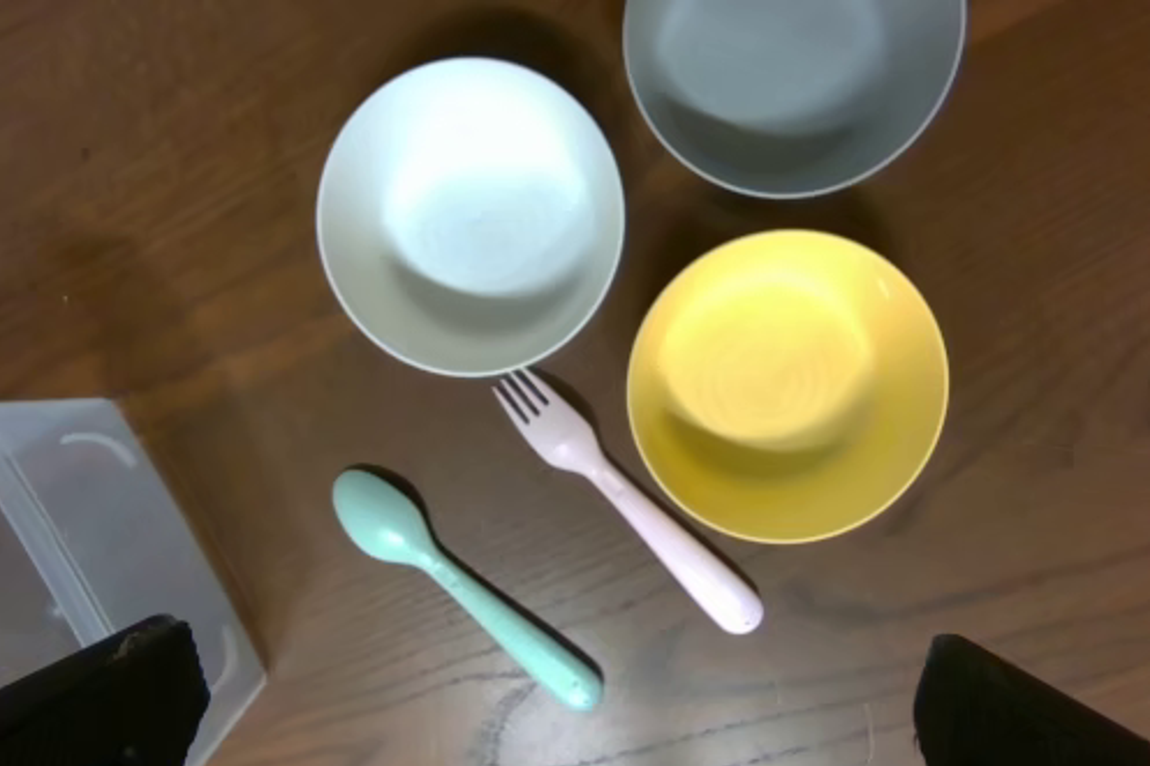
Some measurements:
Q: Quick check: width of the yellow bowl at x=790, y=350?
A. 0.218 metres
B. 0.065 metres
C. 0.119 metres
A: C.
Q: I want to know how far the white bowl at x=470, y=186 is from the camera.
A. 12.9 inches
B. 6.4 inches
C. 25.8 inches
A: A.
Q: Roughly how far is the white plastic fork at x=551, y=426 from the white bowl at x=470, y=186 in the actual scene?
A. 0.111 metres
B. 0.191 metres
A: A.
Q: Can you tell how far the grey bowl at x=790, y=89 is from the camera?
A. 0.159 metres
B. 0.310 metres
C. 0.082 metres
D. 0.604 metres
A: B.
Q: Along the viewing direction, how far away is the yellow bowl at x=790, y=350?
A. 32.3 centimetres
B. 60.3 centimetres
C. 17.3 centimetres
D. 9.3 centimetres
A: A.
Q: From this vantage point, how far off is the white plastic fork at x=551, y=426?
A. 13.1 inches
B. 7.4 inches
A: A.
